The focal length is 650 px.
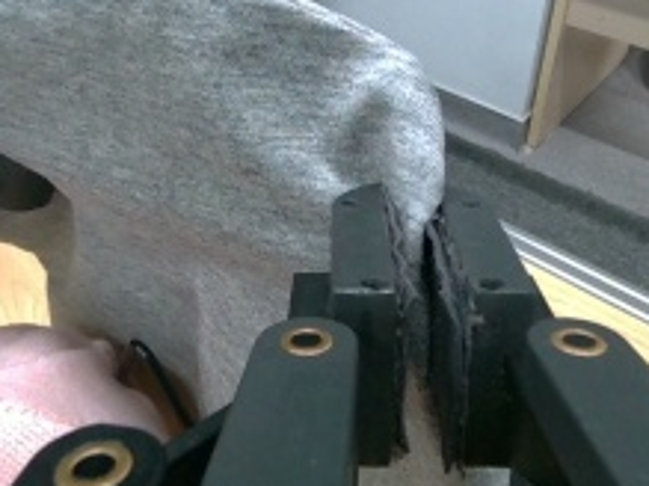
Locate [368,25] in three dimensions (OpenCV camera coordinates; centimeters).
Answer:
(11.4, -55.4, 159.7)

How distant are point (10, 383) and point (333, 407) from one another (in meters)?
0.125

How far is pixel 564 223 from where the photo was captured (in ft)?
4.304

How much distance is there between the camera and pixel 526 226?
1.314 m

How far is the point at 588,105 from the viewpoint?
1627 mm

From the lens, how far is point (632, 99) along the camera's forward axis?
1.632 metres

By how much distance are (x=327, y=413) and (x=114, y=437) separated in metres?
0.020

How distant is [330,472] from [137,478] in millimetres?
17

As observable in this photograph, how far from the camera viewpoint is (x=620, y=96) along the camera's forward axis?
165.1 centimetres

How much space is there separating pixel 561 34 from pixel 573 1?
0.236 feet

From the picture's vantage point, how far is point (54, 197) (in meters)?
0.200

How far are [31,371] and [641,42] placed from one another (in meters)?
1.331

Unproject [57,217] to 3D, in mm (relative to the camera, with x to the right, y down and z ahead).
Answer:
(-84, -8, 205)

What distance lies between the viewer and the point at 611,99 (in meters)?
1.637

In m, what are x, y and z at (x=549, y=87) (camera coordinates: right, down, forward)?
(0.508, -0.350, 1.407)

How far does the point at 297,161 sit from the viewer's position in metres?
0.107

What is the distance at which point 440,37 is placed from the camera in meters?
1.481
